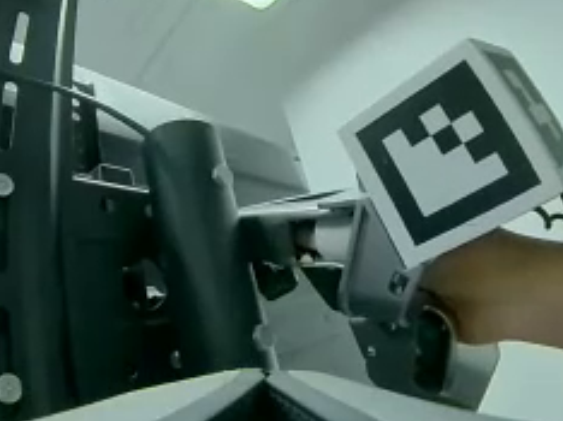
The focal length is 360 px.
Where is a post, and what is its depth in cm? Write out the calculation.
Pixel: (198, 239)
Edge pixels: (158, 255), (239, 239)
Size in pixels = √((239 - 158)² + (255 - 239)²) = 83 px
Actual size ≈ 4.3 cm
Depth = focal length · actual size / size in pixels = 360 · 4.3 / 83 = 18.7 cm
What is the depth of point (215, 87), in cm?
225.2
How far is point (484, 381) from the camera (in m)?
0.142
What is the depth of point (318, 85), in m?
1.585
